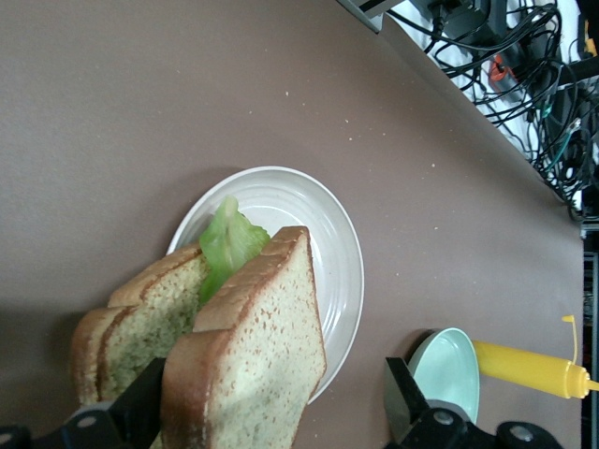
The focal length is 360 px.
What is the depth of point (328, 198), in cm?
32.3
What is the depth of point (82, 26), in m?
0.217
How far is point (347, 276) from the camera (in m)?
0.348
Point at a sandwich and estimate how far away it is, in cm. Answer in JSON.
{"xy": [241, 350], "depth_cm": 14.6}
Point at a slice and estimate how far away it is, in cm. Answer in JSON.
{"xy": [241, 376], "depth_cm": 14.4}
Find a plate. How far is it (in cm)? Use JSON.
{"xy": [277, 196], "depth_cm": 29.8}
